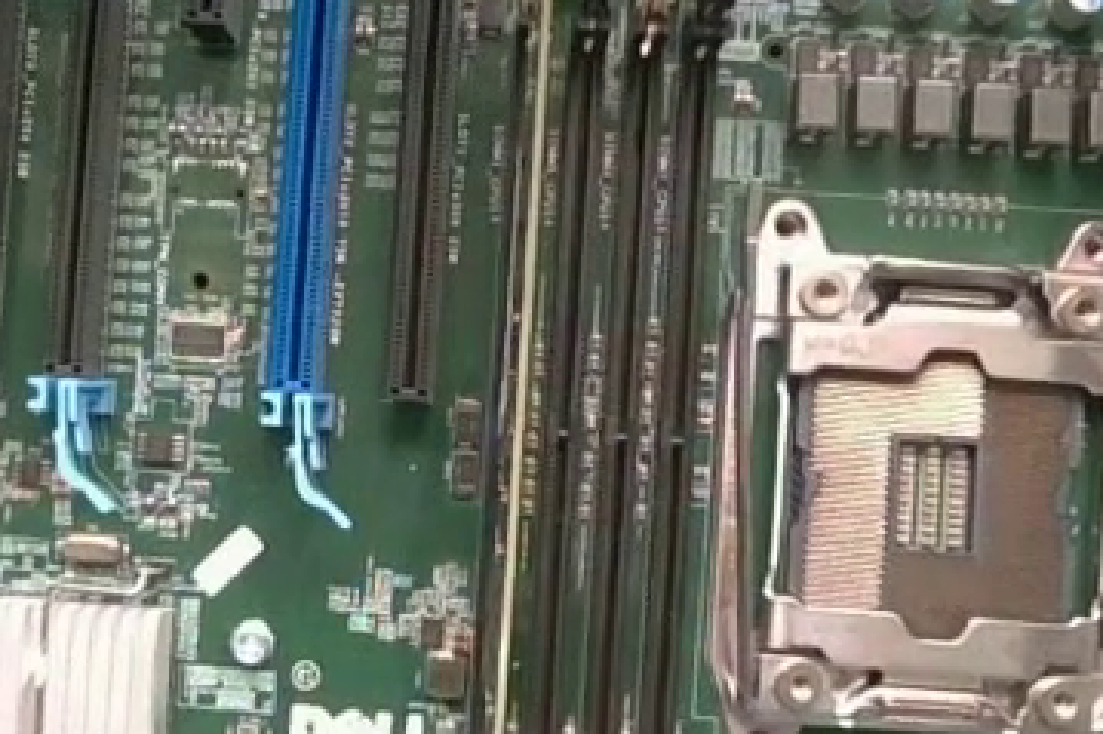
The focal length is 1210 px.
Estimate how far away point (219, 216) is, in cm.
22.4
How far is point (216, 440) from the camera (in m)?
0.223
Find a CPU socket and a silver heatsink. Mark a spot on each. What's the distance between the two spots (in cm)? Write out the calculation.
CPU socket: pixel (929, 440), depth ~ 21.7 cm
Silver heatsink: pixel (41, 695), depth ~ 21.5 cm
Gap across the image ~ 16.5 cm
Depth gap = 21.7 - 21.5 = 0.2 cm
Total distance = sqrt(gap across the image**2 + depth gap**2) = sqrt(16.5**2 + 0.2**2) = 16.5 cm
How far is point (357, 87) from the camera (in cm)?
22.4
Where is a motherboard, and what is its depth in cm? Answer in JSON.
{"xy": [471, 459], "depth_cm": 22.1}
